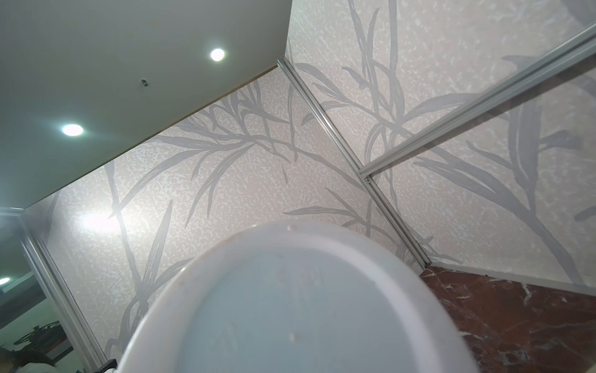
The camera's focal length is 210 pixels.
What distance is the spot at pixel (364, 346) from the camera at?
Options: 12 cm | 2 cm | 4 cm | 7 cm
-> 7 cm
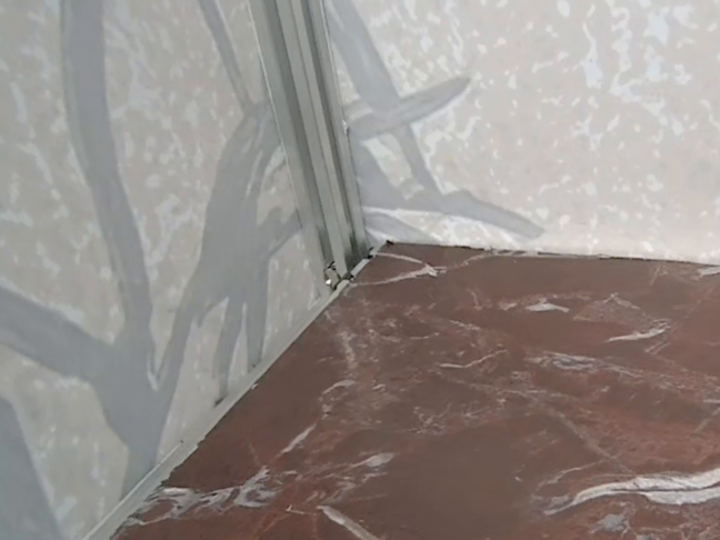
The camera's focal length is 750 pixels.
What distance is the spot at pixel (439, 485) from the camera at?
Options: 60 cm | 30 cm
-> 30 cm
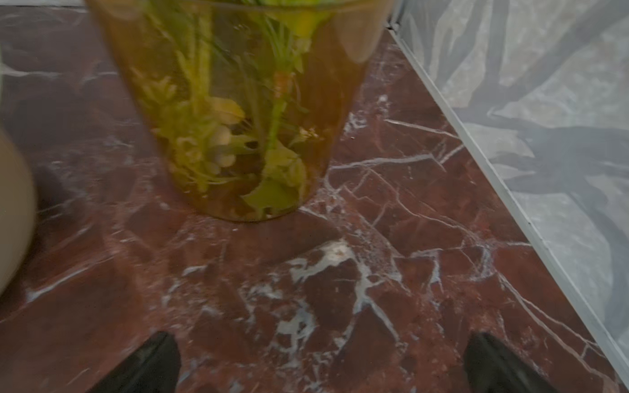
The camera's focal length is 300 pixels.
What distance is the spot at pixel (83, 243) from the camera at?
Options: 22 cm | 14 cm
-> 22 cm
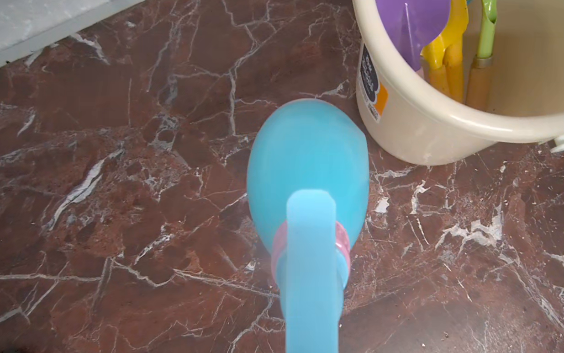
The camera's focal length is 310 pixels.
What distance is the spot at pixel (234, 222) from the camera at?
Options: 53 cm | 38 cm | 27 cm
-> 38 cm
